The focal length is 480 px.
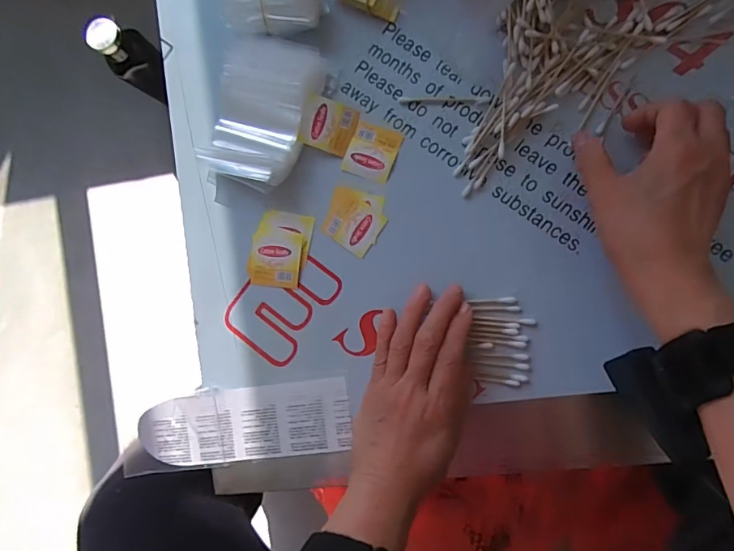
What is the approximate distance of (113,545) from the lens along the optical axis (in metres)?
0.417

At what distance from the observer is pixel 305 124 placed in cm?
38.4

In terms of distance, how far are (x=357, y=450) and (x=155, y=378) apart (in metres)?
0.776

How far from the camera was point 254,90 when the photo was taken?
0.385 m

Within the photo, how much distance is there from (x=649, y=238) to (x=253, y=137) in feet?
0.964

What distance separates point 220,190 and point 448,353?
0.234 metres

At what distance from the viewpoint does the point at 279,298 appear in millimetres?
400

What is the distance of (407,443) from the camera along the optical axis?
34.1 centimetres

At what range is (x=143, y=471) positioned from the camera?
413 mm

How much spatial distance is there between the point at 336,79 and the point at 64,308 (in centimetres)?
88.4

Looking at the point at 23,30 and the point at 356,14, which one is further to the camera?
the point at 23,30

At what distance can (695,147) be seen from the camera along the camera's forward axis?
283mm

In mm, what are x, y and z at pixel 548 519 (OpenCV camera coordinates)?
(242, 327, 643)

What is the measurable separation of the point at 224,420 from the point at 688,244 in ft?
1.175

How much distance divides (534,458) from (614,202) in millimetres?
480

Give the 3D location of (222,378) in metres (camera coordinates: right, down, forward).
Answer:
(-0.122, 0.087, 0.406)

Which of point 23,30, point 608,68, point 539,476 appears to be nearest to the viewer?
point 608,68

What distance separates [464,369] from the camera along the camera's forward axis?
350 mm

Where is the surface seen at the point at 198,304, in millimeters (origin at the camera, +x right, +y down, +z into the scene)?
(-144, 25, 411)

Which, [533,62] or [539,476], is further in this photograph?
[539,476]

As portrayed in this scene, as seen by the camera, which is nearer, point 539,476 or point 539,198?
point 539,198

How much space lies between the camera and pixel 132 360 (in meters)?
0.973

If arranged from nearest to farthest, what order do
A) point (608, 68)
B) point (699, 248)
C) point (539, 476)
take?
1. point (699, 248)
2. point (608, 68)
3. point (539, 476)
